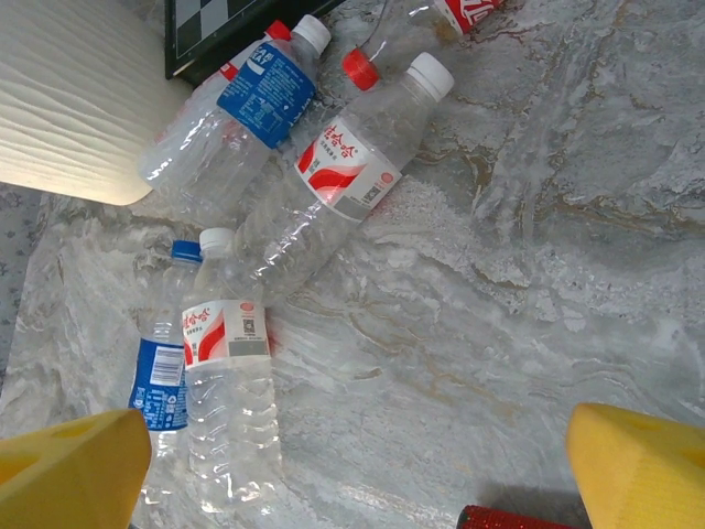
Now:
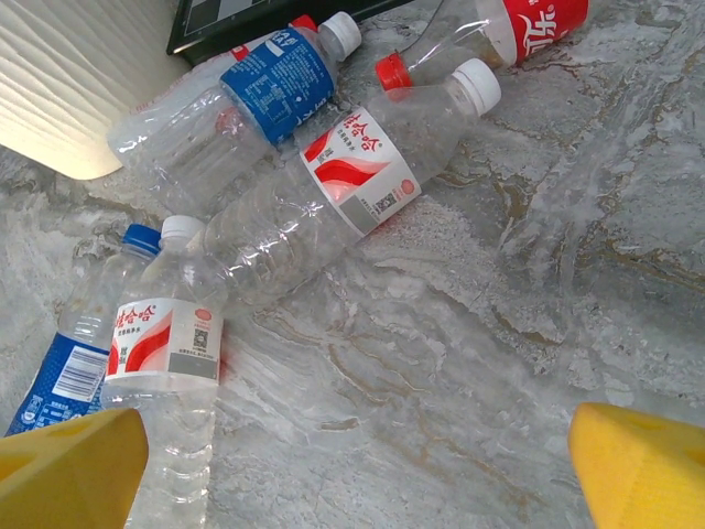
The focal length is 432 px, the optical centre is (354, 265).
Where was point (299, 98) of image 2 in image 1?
[286, 106]
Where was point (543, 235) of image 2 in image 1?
[506, 197]
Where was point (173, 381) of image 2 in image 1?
[236, 362]
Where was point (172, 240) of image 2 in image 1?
[210, 250]
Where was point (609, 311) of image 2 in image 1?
[563, 255]
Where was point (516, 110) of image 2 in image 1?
[473, 84]
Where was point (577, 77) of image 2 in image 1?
[523, 43]
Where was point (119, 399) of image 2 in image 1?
[199, 382]
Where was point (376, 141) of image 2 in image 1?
[352, 148]
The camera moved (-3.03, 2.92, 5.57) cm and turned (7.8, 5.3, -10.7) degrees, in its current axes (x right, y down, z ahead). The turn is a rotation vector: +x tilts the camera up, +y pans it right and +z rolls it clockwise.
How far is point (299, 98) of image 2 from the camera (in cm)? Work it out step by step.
In image 1: (286, 106)
Lens distortion: small
Without the rotation = (286, 106) rotated by (-7.8, -5.3, 10.7) degrees = (273, 155)
Disparity in y = 155 − 98 = 57 px
Pixels from centre = 155 − 265 = -110 px
Depth = (focal length × move down − pixels from centre × move ahead) / disparity = (432 × 2.92 − (-110) × 5.57) / 57 = (1261.44 − (-612.7)) / 57 = 1874.14 / 57 = 32.9 cm
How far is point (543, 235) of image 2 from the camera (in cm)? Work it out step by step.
In image 1: (506, 197)
Lens distortion: small
Without the rotation = (506, 197) rotated by (-7.8, -5.3, 10.7) degrees = (466, 282)
Disparity in x = 466 − 543 = -77 px
Pixels from centre = 466 − 354 = 112 px
Depth = (focal length × move right − pixels from centre × move ahead) / disparity = (432 × (-3.03) − 112 × 5.57) / (-77) = (-1308.96 − 623.84) / (-77) = -1932.8 / (-77) = 25.1 cm
